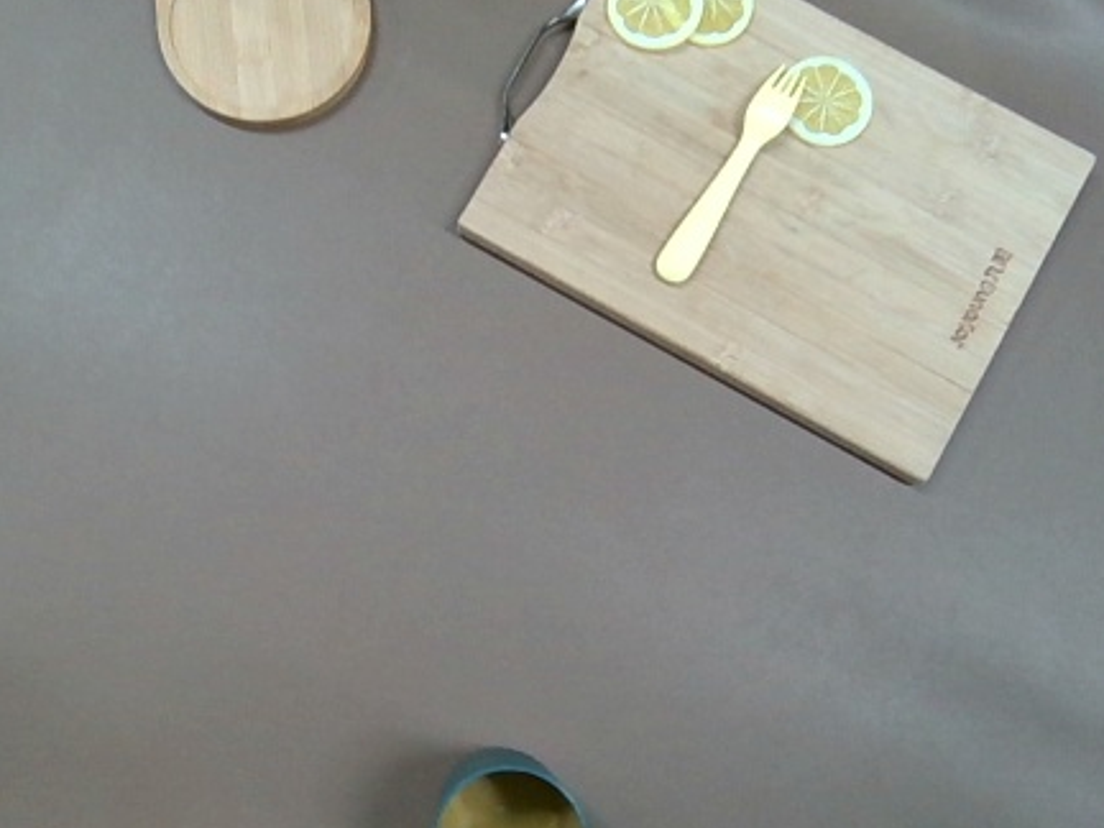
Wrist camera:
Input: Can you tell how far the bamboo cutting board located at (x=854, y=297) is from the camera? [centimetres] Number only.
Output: 61.0
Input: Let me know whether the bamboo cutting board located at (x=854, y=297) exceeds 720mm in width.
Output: no
